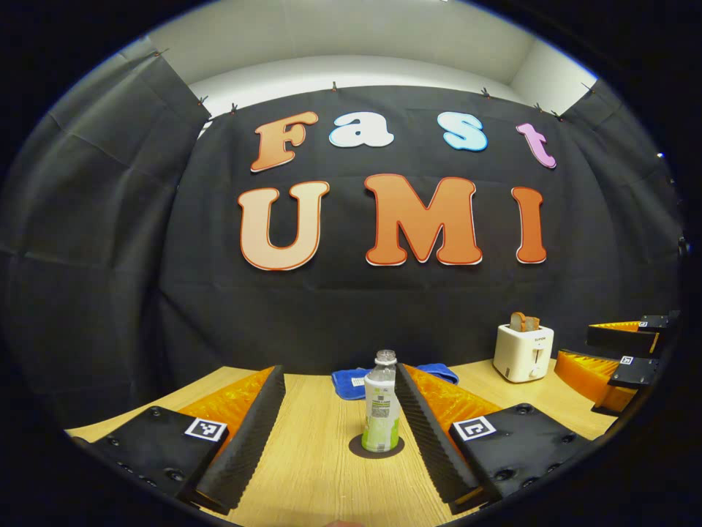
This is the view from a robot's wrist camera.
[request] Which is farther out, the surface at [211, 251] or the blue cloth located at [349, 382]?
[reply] The surface at [211, 251]
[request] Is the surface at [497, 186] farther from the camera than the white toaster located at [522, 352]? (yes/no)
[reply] Yes
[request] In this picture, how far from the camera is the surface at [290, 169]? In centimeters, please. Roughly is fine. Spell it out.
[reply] Sixty-nine centimetres
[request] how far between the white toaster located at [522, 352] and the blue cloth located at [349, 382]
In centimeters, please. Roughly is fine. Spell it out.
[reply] Forty-six centimetres
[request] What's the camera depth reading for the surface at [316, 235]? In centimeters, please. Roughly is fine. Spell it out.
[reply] Sixty-four centimetres
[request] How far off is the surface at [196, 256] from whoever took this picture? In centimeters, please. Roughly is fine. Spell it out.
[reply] Sixty-seven centimetres
